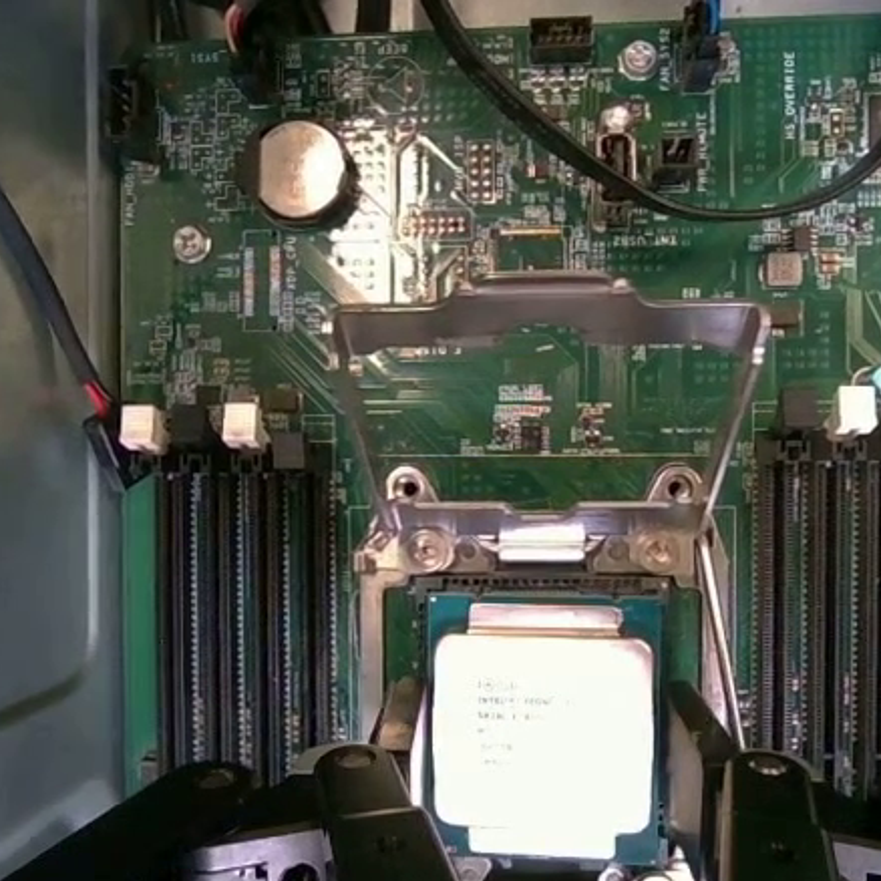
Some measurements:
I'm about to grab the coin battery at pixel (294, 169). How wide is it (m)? 0.02 meters
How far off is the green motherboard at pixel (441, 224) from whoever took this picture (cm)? 17 centimeters
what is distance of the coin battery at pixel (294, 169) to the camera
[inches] 6 inches
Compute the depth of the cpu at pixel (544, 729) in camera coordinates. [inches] 6 inches
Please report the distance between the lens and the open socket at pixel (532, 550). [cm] 16 centimeters
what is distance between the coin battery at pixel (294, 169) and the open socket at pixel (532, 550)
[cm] 9 centimeters
